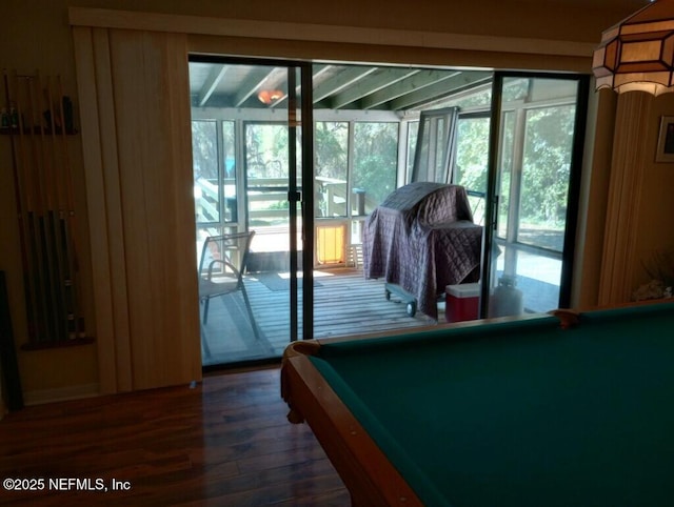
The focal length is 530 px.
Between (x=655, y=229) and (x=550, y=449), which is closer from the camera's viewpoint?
(x=550, y=449)

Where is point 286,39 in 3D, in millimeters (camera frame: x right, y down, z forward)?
(-300, -1284, 3160)

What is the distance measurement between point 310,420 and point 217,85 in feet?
8.02

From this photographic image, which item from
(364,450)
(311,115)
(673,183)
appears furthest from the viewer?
(673,183)

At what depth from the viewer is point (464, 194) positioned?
16.9ft

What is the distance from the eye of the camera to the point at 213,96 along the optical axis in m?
3.29

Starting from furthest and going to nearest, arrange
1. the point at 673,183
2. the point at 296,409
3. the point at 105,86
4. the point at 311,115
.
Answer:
1. the point at 673,183
2. the point at 311,115
3. the point at 105,86
4. the point at 296,409

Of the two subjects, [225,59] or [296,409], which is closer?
[296,409]

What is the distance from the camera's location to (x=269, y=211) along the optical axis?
11.7ft

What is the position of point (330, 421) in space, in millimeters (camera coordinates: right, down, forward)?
(-17, 426, 1337)

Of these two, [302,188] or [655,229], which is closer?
[302,188]

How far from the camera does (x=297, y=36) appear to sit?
3150 millimetres

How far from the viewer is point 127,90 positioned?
295 cm

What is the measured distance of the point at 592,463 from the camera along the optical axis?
1.23m

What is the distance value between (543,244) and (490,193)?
706mm

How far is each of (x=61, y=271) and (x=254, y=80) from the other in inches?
64.5

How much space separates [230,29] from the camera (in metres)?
3.03

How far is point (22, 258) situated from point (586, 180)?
3.89 m

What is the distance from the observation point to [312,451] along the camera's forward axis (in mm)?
2625

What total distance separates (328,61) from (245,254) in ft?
4.53

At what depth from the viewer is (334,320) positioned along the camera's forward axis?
4832 mm

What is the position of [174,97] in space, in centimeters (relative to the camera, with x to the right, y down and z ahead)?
(-94, -90, 304)

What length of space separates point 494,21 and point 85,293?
3.17m
